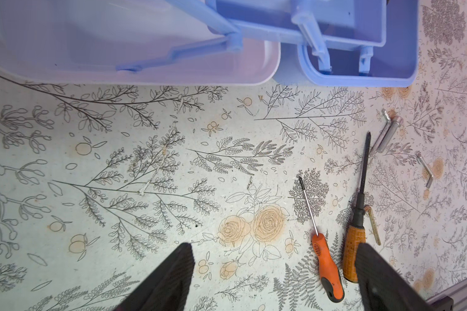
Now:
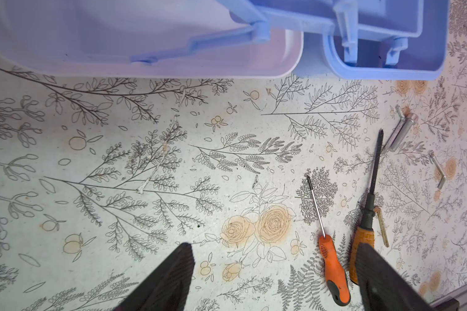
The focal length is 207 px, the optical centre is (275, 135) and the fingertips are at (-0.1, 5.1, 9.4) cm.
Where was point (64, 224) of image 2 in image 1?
[70, 225]
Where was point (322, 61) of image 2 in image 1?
[298, 69]
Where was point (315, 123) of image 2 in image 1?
[305, 127]
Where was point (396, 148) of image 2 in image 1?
[383, 149]
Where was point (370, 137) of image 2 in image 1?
[358, 139]
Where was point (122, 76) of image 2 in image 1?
[126, 87]
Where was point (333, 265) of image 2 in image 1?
[326, 263]
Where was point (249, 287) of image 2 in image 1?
[246, 285]
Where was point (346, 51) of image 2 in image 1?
[319, 60]
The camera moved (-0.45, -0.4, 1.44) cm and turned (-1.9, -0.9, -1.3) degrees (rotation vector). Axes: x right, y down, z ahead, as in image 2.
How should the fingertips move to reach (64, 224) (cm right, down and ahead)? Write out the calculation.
Same point in image 1: (70, 225)
Lens distortion: small
Without the rotation = (70, 225) rotated by (1.9, 0.9, 1.3) degrees = (77, 211)
Parallax in x = 77 − 64 = 13 px
Pixels from centre = 77 − 275 = -198 px
Depth = (focal length × move right − pixels from centre × move ahead) ÷ parallax = (207 × (-0.45) − (-198) × 1.44) ÷ 13 = (-93.15 − (-285.12)) ÷ 13 = 191.97 ÷ 13 = 14.8 cm
Right of the camera ≈ -15.1 cm
Down from the camera ≈ 6.0 cm
Offset = (right, down, depth) − fingertips = (-15.1, 6.0, 14.8) − (-0.1, 5.1, 9.4) = (-15.0, 0.9, 5.4) cm
Between the fingers? no
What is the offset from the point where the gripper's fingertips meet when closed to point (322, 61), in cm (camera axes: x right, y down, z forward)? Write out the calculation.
Same point in image 1: (298, 69)
Lens distortion: small, but non-square pixels can throw off triangulation
Depth ≈ 14.5 cm
Right of the camera ≈ 3.3 cm
Down from the camera ≈ -4.9 cm
Offset = (right, down, depth) − fingertips = (3.3, -4.9, 14.5) − (-0.1, 5.1, 9.4) = (3.4, -10.0, 5.1) cm
Between the fingers? no
